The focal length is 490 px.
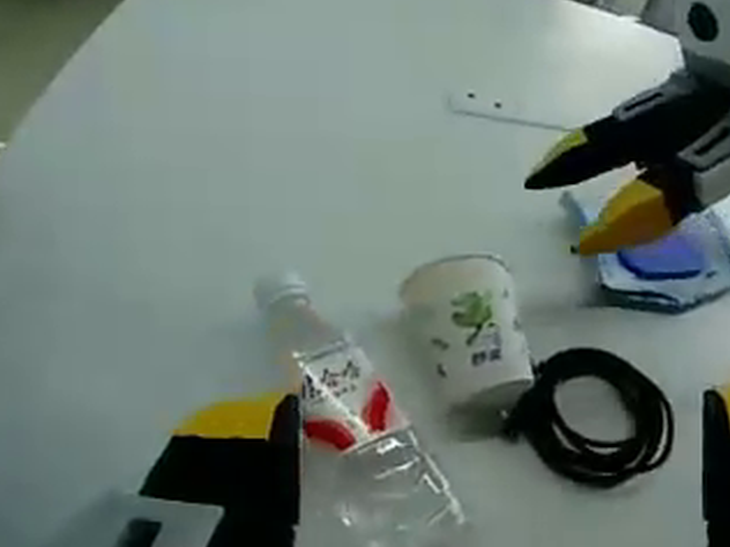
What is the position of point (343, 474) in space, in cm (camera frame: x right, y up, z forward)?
(-1.5, -9.5, 21.7)

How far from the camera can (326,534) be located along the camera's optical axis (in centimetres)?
23.3

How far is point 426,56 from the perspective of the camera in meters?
0.576

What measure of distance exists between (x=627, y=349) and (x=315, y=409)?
0.823 ft

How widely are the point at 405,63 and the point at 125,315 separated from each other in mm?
438

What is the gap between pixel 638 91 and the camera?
2.211ft

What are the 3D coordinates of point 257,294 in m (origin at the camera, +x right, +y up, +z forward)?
(-0.064, -0.013, 0.283)

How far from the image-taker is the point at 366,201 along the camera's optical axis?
0.393 m

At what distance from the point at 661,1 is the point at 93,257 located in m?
2.354

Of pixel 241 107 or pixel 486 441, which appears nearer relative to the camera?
pixel 486 441

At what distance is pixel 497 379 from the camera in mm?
252

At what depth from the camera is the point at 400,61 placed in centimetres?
55.6

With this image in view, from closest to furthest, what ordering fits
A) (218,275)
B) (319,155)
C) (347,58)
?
(218,275) → (319,155) → (347,58)

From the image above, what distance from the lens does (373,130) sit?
1.498 ft

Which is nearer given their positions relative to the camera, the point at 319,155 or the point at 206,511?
the point at 206,511

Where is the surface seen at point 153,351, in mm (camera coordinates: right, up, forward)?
(-133, -52, 280)

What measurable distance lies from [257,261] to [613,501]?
28.3cm

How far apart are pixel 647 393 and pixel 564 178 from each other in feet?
0.564

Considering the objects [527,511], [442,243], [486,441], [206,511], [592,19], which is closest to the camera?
[206,511]

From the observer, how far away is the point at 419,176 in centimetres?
42.6

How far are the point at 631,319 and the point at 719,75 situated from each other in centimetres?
22.2

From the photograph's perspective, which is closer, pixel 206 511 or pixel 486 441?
pixel 206 511

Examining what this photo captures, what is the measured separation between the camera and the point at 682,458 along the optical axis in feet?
0.911
